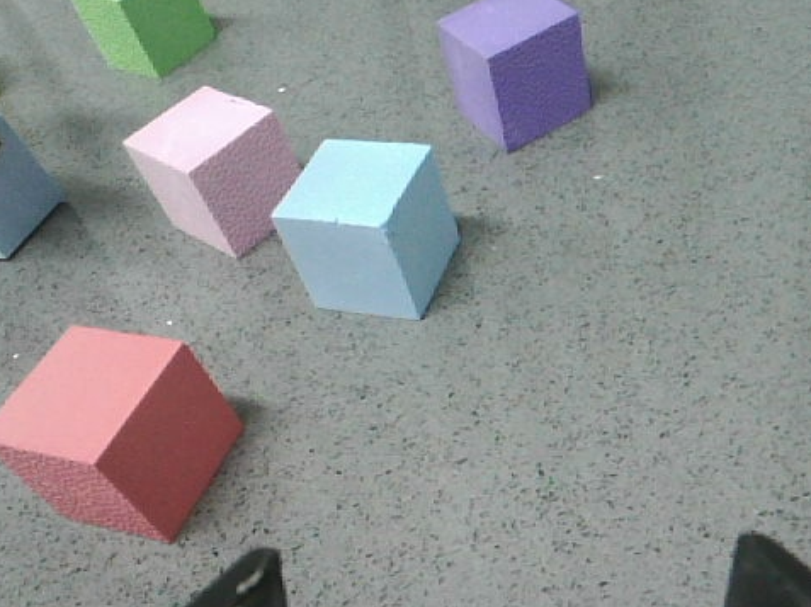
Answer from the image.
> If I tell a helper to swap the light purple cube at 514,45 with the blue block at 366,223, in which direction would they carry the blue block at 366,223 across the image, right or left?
right
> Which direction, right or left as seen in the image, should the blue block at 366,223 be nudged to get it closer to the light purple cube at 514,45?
right
